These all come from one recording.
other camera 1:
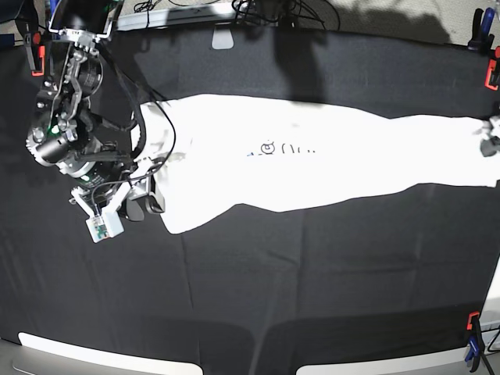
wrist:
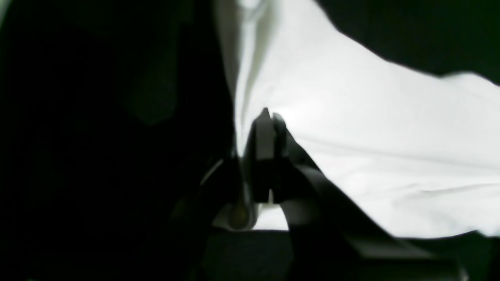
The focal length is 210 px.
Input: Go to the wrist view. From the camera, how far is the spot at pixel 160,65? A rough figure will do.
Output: It's 140 mm away.
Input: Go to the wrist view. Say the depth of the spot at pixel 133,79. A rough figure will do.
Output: 134 mm, roughly.
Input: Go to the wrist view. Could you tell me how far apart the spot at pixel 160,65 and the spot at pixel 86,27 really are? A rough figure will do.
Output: approx 45 mm
